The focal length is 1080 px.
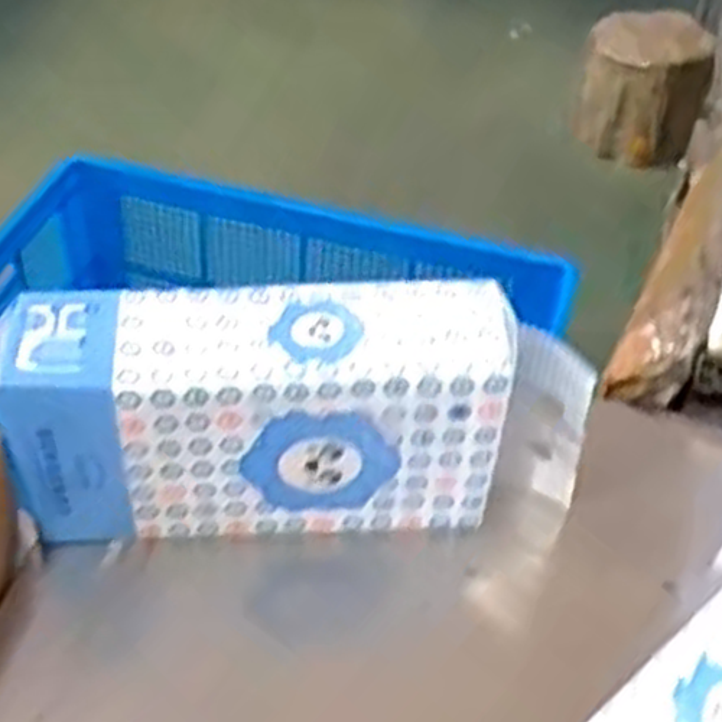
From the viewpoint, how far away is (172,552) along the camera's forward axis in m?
0.757

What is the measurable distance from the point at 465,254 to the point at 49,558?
95.3 centimetres

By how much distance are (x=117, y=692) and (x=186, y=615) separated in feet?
0.250

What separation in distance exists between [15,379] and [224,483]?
0.155 metres

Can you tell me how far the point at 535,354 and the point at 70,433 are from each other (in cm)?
29.6

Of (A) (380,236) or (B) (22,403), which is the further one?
(A) (380,236)

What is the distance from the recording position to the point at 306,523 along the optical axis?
75.1 cm

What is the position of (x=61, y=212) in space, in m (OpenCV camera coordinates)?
(-0.489, -0.242, 1.732)

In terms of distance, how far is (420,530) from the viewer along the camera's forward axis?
2.510 ft

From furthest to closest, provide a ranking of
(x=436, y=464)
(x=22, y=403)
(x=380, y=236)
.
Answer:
(x=380, y=236) → (x=436, y=464) → (x=22, y=403)

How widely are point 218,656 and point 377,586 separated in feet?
0.399

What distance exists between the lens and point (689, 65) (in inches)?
97.88

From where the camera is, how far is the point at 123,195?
174.0 centimetres

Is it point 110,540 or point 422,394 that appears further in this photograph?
point 110,540

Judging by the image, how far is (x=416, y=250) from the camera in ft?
5.201

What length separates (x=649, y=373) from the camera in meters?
0.887

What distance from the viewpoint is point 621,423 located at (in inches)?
53.23

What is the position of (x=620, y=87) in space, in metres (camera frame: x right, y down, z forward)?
(0.569, -0.605, 2.510)

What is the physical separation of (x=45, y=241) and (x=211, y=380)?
1.194m

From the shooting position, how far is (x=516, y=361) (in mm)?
677

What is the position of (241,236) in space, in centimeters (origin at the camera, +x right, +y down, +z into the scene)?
(-19.0, -19.7, 170.7)

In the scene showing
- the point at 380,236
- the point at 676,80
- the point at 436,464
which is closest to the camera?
the point at 436,464
